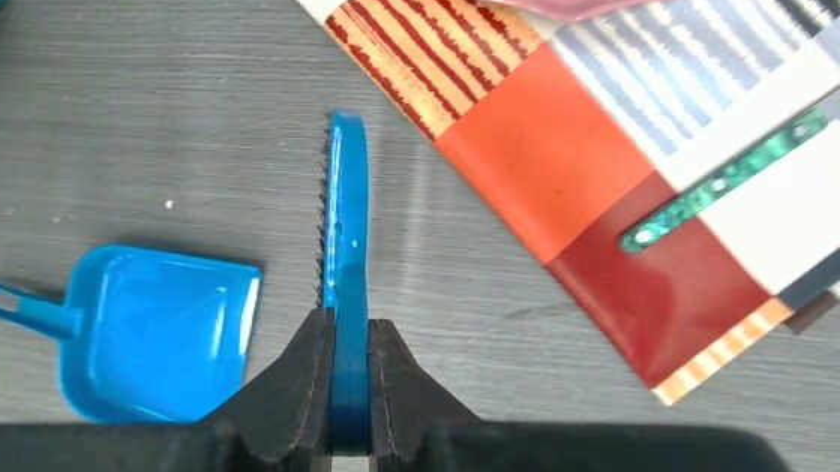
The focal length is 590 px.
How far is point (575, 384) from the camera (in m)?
0.34
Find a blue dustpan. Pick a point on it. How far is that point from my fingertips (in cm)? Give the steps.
Where the fingertips would meet: pixel (351, 329), depth ≈ 14.9 cm
Blue dustpan: pixel (152, 325), depth ≈ 37.3 cm
Ahead = object depth − fingertip depth = 37.3 − 14.9 = 22.4 cm
Right of the fingertips ≈ -13.1 cm
Down from the fingertips ≈ 2.5 cm
Total distance = √(ahead² + right² + down²) = √(22.4² + (-13.1)² + 2.5²) = 26.1 cm
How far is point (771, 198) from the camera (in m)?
0.31
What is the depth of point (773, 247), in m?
0.31
